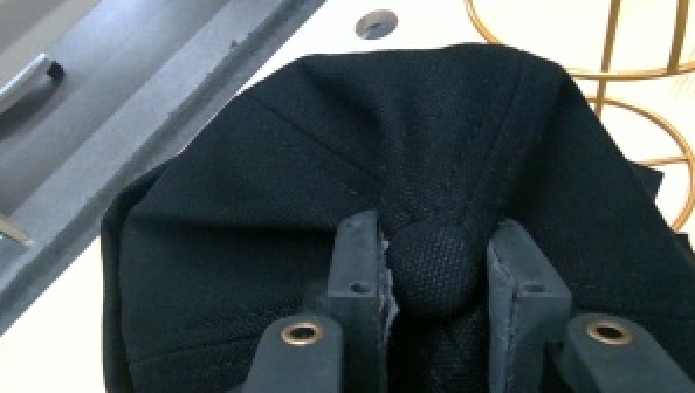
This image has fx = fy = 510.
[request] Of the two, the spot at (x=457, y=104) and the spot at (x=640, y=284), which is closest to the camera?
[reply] the spot at (x=640, y=284)
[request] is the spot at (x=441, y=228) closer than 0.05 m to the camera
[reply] no
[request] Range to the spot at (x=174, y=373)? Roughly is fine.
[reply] 0.11 m
